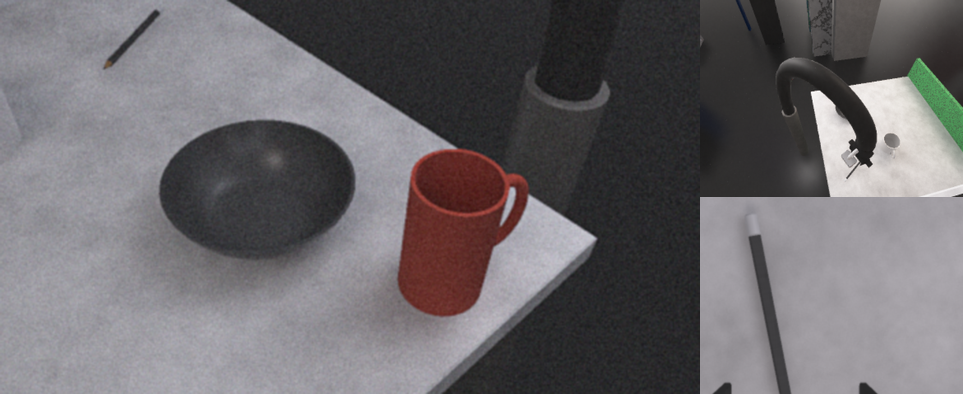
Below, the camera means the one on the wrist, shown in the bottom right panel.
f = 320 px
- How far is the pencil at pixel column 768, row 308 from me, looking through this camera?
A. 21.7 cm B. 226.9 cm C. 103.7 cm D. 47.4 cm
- A
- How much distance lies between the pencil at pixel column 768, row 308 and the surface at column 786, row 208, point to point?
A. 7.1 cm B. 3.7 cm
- A
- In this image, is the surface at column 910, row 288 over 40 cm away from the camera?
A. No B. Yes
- A
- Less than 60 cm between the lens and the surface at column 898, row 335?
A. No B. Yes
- B
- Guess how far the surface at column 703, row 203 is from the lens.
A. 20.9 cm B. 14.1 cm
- A
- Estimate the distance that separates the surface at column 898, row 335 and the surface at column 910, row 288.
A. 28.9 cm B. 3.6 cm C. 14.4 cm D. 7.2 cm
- B
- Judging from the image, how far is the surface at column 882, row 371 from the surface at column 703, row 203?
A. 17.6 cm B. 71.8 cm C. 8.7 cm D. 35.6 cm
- A
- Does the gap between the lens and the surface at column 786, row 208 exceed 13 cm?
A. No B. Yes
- B
